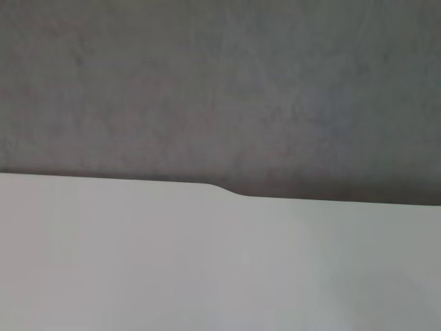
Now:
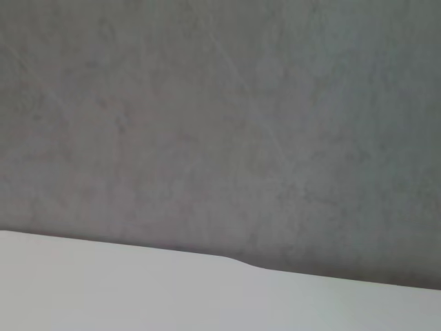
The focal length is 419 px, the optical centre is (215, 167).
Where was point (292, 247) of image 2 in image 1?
[279, 169]
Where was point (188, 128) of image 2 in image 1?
[152, 53]
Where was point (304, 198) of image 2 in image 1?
[291, 120]
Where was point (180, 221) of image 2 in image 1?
[157, 151]
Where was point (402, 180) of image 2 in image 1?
[406, 93]
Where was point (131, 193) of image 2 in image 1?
[100, 127]
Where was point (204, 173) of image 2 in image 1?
[177, 101]
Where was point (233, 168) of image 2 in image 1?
[209, 94]
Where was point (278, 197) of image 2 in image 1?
[262, 121]
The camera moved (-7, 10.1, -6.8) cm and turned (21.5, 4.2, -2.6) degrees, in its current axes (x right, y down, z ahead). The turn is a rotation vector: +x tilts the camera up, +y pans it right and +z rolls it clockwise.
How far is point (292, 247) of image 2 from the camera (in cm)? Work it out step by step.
Match in image 1: (279, 169)
Lens distortion: small
Corrected for the turn = (279, 169) rotated by (-21.5, -4.2, 2.6) degrees = (247, 336)
Parallax in y = 336 - 247 = 89 px
Pixels from centre = 336 - 167 = 169 px
Depth = (focal length * move down - pixels from centre * move ahead) / parallax = (419 * 10.1 - 169 * (-6.8)) / 89 = (4231.9 - (-1149.2)) / 89 = 5381.1 / 89 = 60.5 cm
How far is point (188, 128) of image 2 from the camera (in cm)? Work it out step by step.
Match in image 1: (152, 53)
Lens distortion: small
Corrected for the turn = (152, 53) rotated by (-21.5, -4.2, 2.6) degrees = (124, 209)
Parallax in y = 209 - 128 = 81 px
Pixels from centre = 209 - 167 = 42 px
Depth = (focal length * move down - pixels from centre * move ahead) / parallax = (419 * 10.1 - 42 * (-6.8)) / 81 = (4231.9 - (-285.6)) / 81 = 4517.5 / 81 = 55.8 cm
